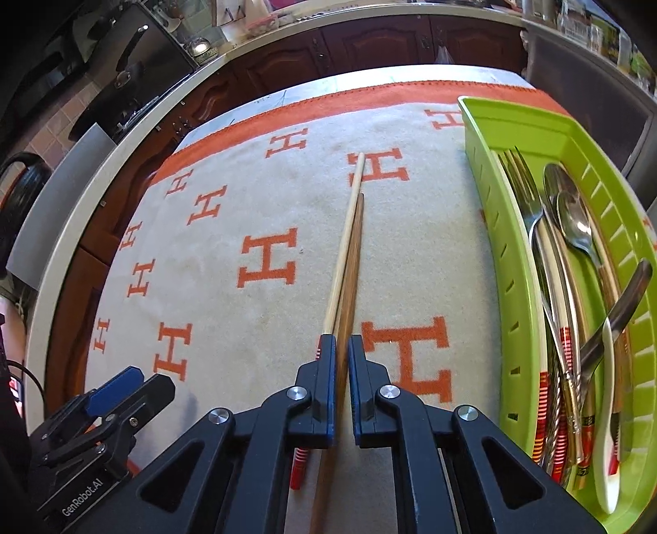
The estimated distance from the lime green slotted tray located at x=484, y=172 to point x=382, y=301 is 0.101 metres.
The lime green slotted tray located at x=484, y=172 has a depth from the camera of 0.124 metres.
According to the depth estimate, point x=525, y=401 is 0.066 metres from the camera.
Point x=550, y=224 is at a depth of 0.112 metres.
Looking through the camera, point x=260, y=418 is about 0.065 metres away.
